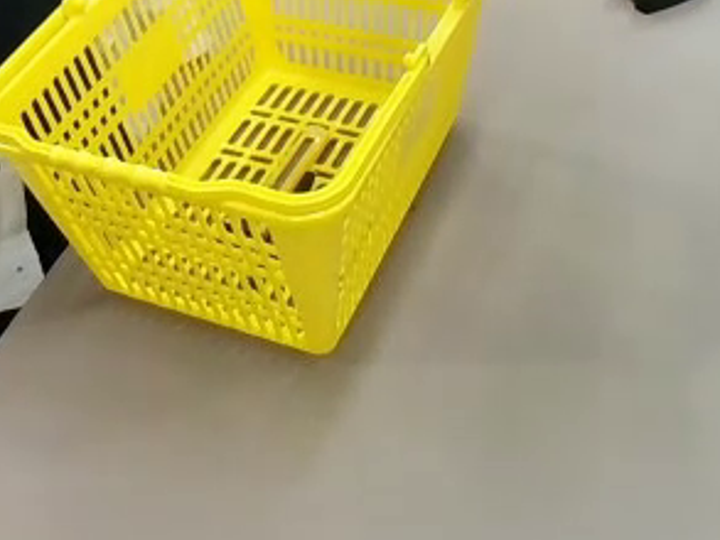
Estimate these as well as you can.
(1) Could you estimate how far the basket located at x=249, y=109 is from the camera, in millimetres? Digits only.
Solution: 777
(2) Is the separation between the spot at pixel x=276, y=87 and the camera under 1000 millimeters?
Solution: Yep
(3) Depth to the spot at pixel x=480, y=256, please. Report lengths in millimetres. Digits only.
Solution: 658
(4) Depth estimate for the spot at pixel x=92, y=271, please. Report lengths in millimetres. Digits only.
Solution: 672
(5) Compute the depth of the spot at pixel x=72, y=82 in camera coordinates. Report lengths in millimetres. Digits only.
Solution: 584
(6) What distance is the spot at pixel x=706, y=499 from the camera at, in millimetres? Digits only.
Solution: 520
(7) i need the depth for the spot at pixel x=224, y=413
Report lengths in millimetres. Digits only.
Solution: 583
